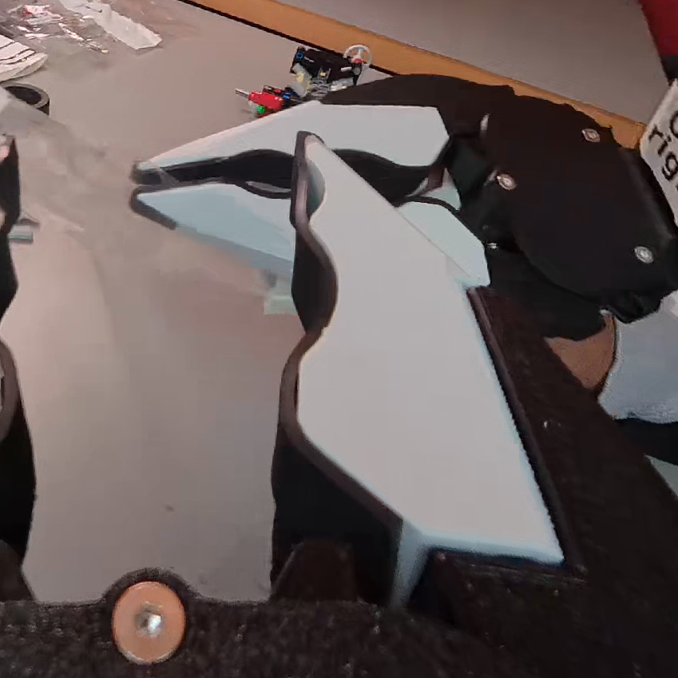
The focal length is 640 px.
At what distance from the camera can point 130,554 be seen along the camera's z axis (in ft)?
0.758

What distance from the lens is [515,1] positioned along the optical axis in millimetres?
914

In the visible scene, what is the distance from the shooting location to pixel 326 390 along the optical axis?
0.082 meters

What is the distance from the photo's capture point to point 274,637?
0.187 feet

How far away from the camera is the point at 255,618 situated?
58 mm
